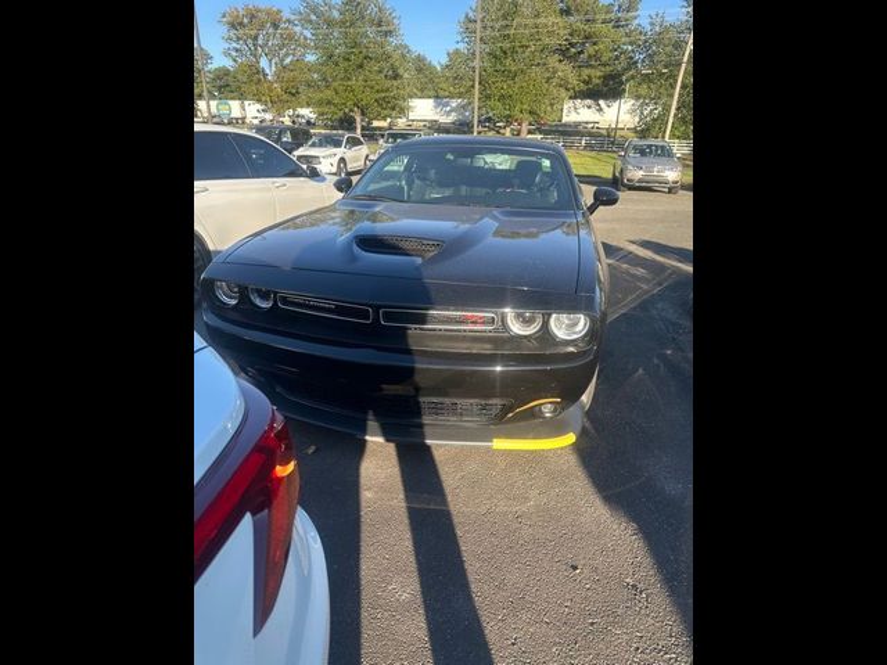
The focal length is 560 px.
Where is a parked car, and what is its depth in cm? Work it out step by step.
Location: (426, 298)
Endpoints: (209, 327), (604, 273)
Size in the image = √((604 − 209)² + (327 − 273)²) = 399 px
Physical size ≈ 189.0 cm
Distance = focal length × physical size ÷ size in the image = 560 × 189.0 ÷ 399 = 265.3 cm
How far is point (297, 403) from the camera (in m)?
2.833
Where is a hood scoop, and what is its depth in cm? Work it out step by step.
Location: (398, 245)
Endpoints: (355, 243), (441, 247)
Size in the image = √((441 − 355)² + (247 − 243)²) = 86 px
Physical size ≈ 43.9 cm
Distance = focal length × physical size ÷ size in the image = 560 × 43.9 ÷ 86 = 285.9 cm
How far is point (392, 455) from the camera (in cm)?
301.8
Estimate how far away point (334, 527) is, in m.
2.551
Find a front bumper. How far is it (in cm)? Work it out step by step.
Location: (412, 388)
Endpoints: (209, 338), (584, 410)
Size in the image = √((584 − 209)² + (410 − 338)²) = 382 px
Physical size ≈ 177.7 cm
Distance = focal length × physical size ÷ size in the image = 560 × 177.7 ÷ 382 = 260.5 cm
